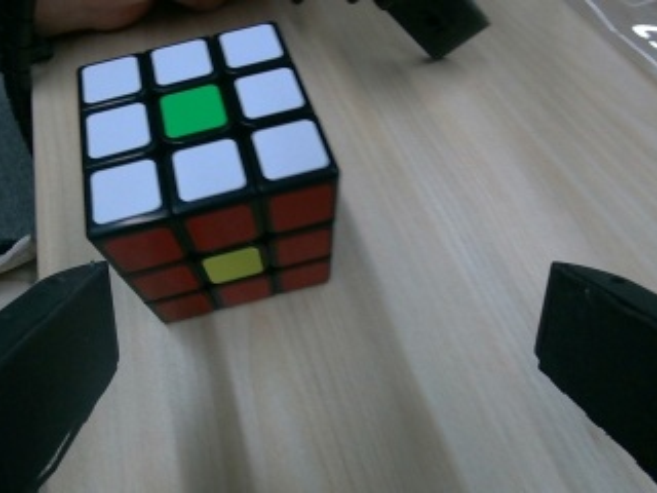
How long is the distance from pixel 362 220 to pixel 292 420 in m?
0.07

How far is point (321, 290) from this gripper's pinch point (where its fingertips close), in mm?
35

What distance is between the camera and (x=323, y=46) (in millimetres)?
203

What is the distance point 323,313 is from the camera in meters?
0.14

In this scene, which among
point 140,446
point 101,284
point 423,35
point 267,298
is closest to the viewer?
point 101,284

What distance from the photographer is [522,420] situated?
0.425ft

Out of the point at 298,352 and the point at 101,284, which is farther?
the point at 298,352

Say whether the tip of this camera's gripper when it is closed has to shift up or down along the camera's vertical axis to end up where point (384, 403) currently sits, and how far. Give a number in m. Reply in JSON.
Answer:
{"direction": "down", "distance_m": 0.039}

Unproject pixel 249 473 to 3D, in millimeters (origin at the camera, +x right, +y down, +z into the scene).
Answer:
(-22, 62, 120)

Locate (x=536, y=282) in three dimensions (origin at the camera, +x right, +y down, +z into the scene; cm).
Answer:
(6.6, 1.2, 15.0)

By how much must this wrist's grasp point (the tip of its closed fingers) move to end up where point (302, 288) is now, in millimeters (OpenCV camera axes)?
(-7, 7, 34)

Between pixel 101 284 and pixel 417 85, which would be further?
pixel 417 85

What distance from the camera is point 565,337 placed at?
0.284 feet

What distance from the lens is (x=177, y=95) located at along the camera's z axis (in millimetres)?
107

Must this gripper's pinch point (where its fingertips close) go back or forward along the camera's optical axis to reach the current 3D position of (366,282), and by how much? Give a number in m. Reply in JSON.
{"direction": "forward", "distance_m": 0.035}

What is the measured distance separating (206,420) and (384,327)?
0.06 meters

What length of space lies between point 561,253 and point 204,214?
12.0 cm

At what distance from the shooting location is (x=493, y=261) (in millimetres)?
153

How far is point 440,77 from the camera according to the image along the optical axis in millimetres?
195

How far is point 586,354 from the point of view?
82 mm

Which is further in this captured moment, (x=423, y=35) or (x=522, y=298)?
(x=423, y=35)

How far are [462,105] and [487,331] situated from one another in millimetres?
95

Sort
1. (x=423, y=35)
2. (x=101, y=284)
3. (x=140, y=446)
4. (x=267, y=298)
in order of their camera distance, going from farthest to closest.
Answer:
(x=423, y=35), (x=267, y=298), (x=140, y=446), (x=101, y=284)

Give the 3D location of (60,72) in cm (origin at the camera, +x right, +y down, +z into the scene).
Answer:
(-12.3, -8.0, 19.3)

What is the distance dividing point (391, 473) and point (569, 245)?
0.10 meters

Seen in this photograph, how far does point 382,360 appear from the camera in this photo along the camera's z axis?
0.14 m
